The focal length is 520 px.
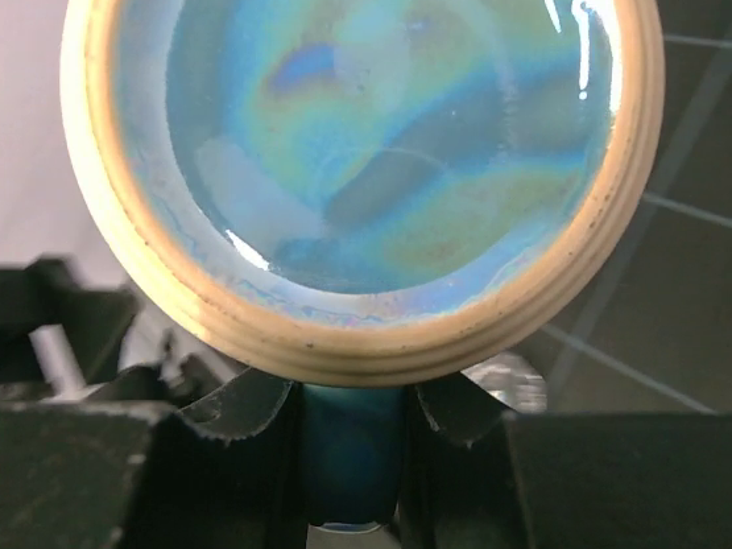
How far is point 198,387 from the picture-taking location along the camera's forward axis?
0.577 meters

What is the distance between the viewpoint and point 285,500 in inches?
3.34

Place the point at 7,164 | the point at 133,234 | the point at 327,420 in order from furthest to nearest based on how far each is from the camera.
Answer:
the point at 7,164
the point at 327,420
the point at 133,234

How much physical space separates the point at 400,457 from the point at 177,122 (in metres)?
0.070

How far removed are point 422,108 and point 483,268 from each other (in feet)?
0.085

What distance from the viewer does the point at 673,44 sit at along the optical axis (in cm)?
34.5

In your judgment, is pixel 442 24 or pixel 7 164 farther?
pixel 7 164

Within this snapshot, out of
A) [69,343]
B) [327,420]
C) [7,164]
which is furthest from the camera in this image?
[7,164]

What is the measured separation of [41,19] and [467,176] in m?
0.646

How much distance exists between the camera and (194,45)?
7.5 centimetres

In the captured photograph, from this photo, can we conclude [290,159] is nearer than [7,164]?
Yes

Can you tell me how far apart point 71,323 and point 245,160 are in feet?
0.943

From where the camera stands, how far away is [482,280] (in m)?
0.073

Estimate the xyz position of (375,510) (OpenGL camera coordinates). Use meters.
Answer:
(0.002, -0.043, -0.095)

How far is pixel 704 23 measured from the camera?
0.335m

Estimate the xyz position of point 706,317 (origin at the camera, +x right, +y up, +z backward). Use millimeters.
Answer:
(204, -26, -307)

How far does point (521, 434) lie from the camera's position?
0.039m

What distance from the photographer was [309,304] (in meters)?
0.074

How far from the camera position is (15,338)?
1.017 feet

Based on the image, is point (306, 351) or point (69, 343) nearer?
point (306, 351)

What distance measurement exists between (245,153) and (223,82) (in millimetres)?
11

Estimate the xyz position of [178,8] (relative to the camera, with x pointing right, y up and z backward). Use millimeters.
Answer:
(-27, 38, -73)

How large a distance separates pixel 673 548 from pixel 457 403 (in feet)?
0.180
